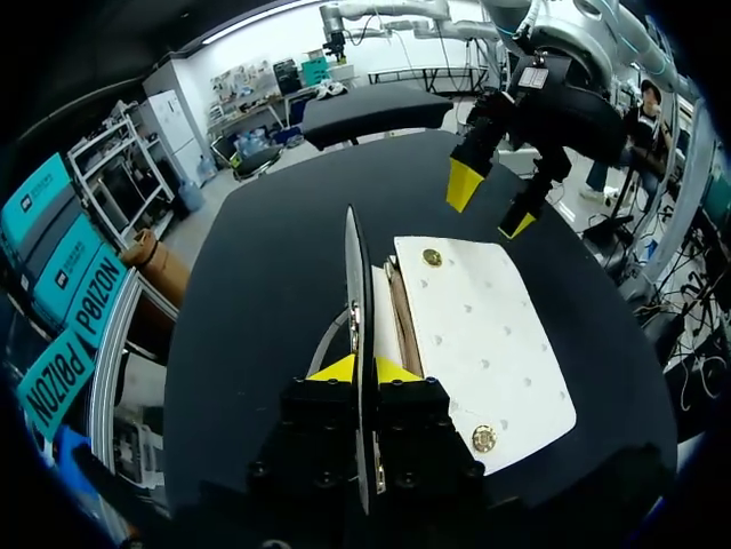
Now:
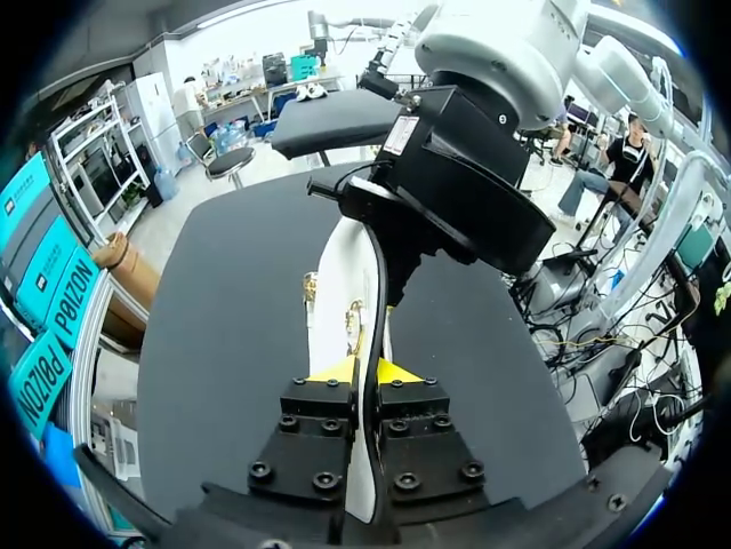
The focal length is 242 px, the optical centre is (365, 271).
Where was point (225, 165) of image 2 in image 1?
[253, 164]
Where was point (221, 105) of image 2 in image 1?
[238, 116]
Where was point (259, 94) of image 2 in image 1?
[275, 102]
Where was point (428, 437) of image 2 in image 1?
on the gripper
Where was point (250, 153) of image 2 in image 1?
[277, 152]
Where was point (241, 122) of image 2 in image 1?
[261, 131]
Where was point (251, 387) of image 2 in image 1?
[320, 356]
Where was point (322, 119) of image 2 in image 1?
[351, 108]
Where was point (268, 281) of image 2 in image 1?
[330, 241]
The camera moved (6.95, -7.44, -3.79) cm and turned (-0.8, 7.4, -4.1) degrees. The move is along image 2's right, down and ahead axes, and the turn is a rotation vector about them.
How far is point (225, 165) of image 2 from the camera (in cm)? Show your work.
Match in image 1: (253, 164)
Lens distortion: too large to triangulate
Depth by eye ~ 123.7 cm
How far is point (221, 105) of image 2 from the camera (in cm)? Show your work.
Match in image 1: (238, 116)
Lens distortion: too large to triangulate
Depth by eye ~ 297.6 cm
